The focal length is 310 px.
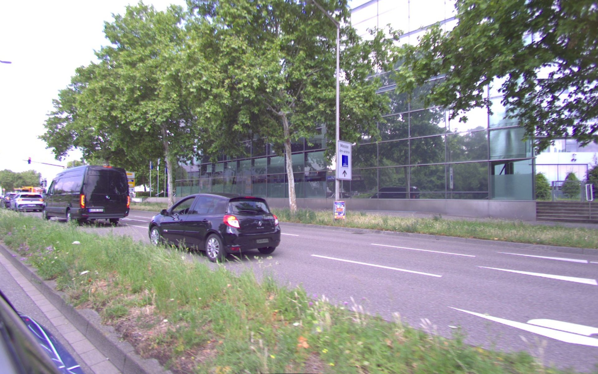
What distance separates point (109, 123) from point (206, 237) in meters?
21.8

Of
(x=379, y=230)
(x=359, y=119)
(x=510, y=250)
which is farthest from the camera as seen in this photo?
(x=359, y=119)

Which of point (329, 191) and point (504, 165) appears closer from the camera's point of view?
point (504, 165)

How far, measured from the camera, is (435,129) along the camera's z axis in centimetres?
2677

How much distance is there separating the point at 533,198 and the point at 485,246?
451 inches

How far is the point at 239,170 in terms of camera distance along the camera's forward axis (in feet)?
159

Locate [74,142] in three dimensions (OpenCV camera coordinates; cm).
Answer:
(-2409, -462, 3411)

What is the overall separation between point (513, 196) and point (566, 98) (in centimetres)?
882

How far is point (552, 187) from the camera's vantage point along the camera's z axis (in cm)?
1764

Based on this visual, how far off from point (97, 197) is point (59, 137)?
1152 inches

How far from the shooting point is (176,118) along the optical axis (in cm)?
2044

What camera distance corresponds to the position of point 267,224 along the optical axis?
213 inches

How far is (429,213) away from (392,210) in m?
2.76

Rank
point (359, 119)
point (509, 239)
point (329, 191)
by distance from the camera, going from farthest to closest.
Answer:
point (329, 191)
point (359, 119)
point (509, 239)

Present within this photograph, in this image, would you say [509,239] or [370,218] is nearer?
[509,239]

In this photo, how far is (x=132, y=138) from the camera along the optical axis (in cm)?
2640

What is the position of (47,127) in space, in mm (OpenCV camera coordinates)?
(-26813, -6161, 33808)

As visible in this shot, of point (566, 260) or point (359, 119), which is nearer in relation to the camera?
point (566, 260)

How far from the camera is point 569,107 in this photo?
12.3 meters

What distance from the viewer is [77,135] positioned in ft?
115

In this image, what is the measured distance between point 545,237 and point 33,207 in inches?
1191

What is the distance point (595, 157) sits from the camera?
110 feet

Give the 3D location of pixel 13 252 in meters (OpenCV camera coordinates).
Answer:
(-6.20, 1.44, 6.87)
